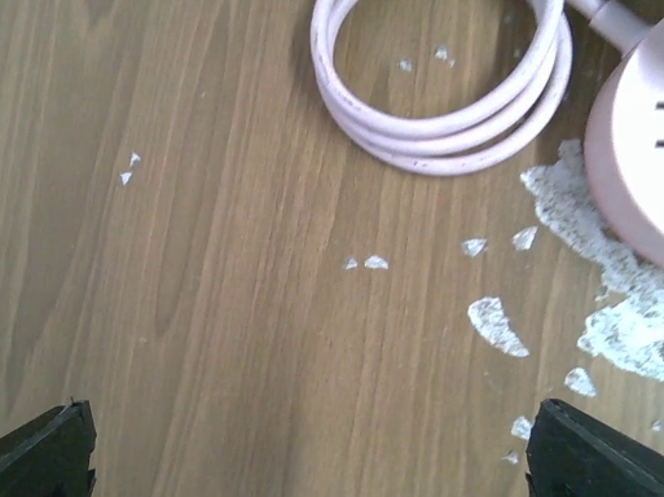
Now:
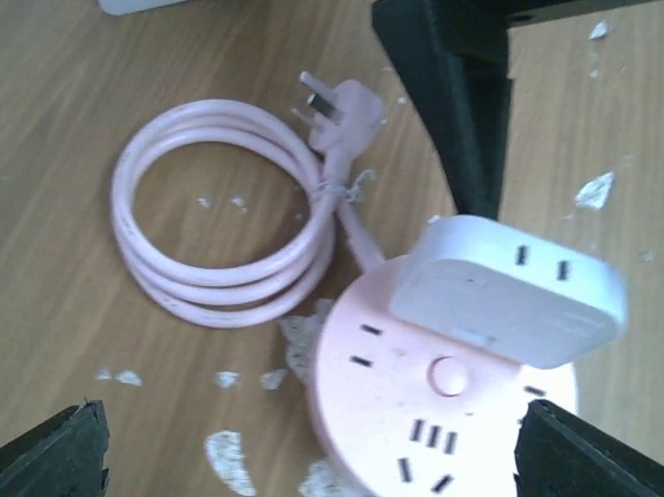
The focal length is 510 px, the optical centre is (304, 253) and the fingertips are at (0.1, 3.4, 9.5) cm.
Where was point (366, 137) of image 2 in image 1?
out of view
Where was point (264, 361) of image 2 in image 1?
[512, 222]
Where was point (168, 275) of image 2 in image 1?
[394, 134]
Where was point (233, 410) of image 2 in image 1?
[488, 277]
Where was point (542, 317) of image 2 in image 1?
out of view
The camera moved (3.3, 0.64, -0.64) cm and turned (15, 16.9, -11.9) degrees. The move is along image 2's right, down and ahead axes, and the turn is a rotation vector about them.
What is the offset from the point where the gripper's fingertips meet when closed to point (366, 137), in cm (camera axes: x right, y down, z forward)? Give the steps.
Match in image 1: out of view, so can't triangulate
Depth ≈ 22.7 cm
Right of the camera = (x - centre x) × depth / focal length = (366 - 304) × 22.7 / 510 = 2.8 cm
Down from the camera = (y - centre y) × depth / focal length = (137 - 253) × 22.7 / 510 = -5.2 cm
Offset = (right, down, depth) - fingertips = (2.8, -5.2, 22.7) - (0.1, 3.4, 9.5) = (2.7, -8.6, 13.2) cm
Between the fingers? no
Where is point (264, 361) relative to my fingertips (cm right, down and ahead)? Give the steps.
Match in image 1: (512, 222)
Lens distortion: small
With the camera's turn undone = (512, 222) rotated by (-15, -16.9, 11.9) degrees = (343, 381)
Shift in x = 343 - 264 = 79 px
Pixels from centre = 343 - 304 = 39 px
Depth = (focal length × move right - pixels from centre × move ahead) / shift = (510 × 3.3 - 39 × (-0.64)) / 79 = (1683 - (-24.96)) / 79 = 1707.96 / 79 = 21.6 cm
Right of the camera = (x - centre x) × depth / focal length = (264 - 304) × 21.6 / 510 = -1.7 cm
Down from the camera = (y - centre y) × depth / focal length = (361 - 253) × 21.6 / 510 = 4.6 cm
Offset = (right, down, depth) - fingertips = (-1.7, 4.6, 21.6) - (0.1, 3.4, 9.5) = (-1.8, 1.2, 12.1) cm
Between the fingers? no
